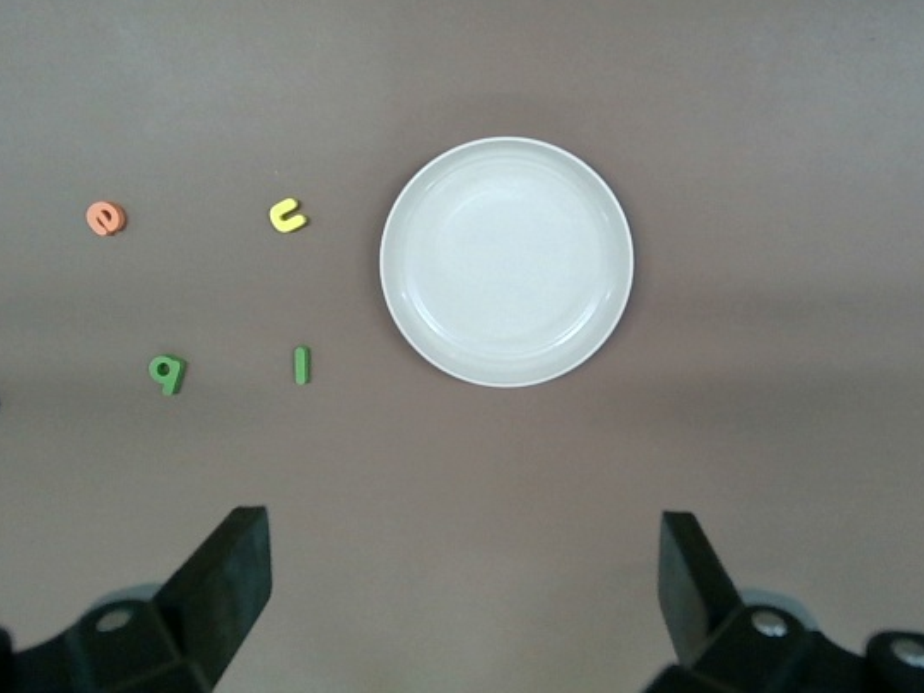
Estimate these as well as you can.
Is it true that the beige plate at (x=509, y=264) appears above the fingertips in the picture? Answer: Yes
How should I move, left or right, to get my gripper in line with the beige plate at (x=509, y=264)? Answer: Right
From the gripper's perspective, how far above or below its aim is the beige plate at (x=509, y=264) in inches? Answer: 1.3 in up
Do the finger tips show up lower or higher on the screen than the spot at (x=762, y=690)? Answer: Higher
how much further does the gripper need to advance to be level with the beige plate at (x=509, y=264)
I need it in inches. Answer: 15.0 in
